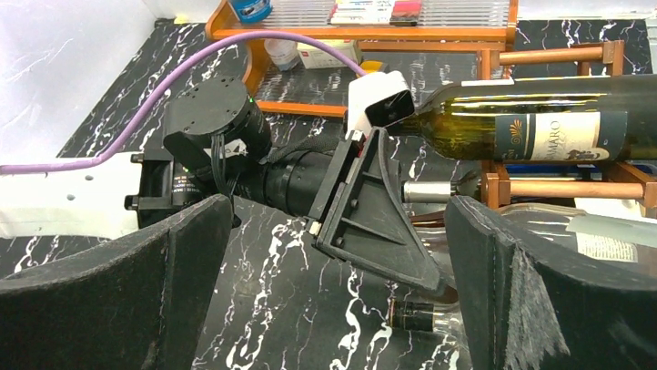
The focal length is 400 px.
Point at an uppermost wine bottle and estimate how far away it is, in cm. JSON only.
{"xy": [620, 117], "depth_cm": 31.3}
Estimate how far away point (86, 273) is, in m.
0.073
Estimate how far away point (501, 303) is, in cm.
9.6
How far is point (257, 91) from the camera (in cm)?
79.7
